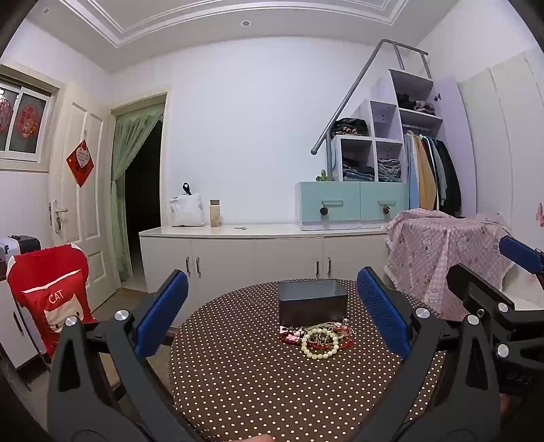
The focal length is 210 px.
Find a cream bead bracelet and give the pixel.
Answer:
[315, 354]

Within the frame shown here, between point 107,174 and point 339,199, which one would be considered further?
point 107,174

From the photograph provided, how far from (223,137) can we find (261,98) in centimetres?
45.6

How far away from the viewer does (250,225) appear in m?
1.534

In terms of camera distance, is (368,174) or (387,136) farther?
(387,136)

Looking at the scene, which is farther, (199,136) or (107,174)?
(107,174)

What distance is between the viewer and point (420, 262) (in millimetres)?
844

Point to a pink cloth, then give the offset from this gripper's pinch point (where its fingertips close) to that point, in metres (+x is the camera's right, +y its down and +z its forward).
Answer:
[442,248], offset (0.734, 0.131, 0.555)

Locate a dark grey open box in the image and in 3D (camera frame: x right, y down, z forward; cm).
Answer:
(312, 301), at (7.6, 17.6, 37.9)

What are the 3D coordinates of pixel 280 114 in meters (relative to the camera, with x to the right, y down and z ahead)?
(0.060, -0.763, 1.561)

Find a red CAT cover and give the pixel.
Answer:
(51, 296)

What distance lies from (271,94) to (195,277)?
1.484 metres

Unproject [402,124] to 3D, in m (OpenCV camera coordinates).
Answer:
(1.019, -0.676, 1.331)

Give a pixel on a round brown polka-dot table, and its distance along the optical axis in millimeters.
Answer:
[258,381], 231 millimeters

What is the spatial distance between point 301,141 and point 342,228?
0.750 m

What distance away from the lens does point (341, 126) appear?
1.248 meters

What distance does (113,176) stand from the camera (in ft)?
5.905

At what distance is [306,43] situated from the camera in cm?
152.8

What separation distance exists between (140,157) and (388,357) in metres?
2.479

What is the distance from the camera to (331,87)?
153.8 cm

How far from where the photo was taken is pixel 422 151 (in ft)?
3.676

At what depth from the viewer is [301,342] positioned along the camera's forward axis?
32.3 centimetres
